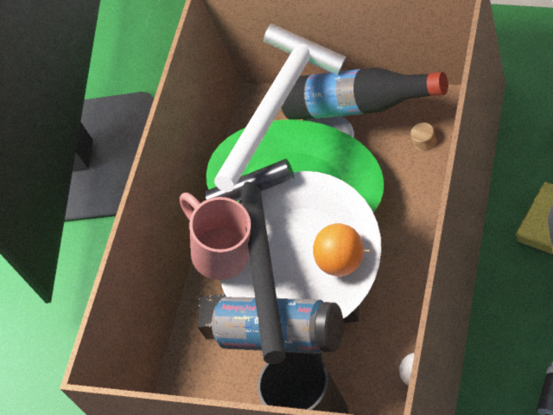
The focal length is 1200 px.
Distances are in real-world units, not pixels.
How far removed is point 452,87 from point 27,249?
0.629m

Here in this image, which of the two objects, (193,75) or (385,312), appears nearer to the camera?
(385,312)

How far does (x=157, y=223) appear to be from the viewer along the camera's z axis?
60.93 inches

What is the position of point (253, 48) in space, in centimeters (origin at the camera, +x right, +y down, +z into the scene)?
(-3.3, -22.8, 172.2)

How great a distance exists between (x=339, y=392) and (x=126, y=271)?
0.299 metres

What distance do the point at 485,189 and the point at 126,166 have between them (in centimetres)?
53.6

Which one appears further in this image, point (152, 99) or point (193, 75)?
point (152, 99)

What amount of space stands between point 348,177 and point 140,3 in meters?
0.556

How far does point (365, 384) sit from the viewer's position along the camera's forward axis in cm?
148.4

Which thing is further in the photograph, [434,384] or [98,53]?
[98,53]

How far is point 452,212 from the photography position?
4.485ft

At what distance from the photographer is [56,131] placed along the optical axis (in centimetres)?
166.5

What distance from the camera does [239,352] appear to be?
1557mm

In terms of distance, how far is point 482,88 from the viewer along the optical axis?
4.955 ft

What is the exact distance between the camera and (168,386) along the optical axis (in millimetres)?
1559

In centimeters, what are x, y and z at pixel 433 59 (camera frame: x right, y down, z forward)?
(21.6, -20.4, 165.2)

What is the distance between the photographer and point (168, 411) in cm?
133.0
